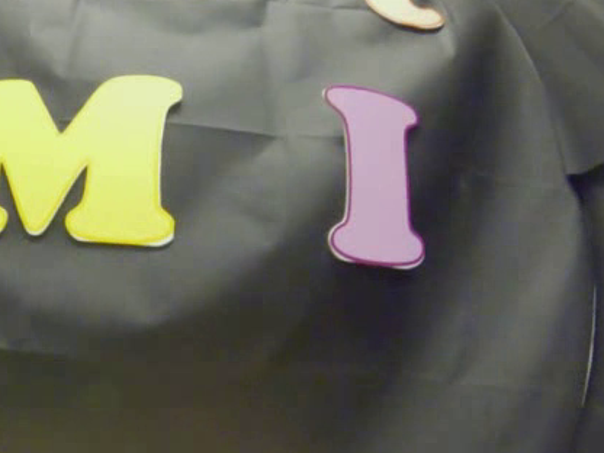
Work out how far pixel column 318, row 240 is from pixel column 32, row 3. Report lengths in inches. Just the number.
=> 28.7
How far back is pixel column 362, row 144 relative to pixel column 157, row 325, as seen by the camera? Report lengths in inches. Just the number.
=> 5.0
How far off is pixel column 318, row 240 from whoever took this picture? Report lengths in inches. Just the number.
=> 25.5
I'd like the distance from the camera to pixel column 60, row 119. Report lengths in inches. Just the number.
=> 25.0
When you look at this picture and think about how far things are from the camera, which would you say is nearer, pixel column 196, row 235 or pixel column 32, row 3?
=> pixel column 196, row 235
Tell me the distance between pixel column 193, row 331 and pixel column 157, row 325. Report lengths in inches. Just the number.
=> 1.9
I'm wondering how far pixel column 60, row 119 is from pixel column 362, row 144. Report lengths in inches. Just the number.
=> 17.8
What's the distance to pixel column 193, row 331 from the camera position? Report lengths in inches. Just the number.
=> 22.8
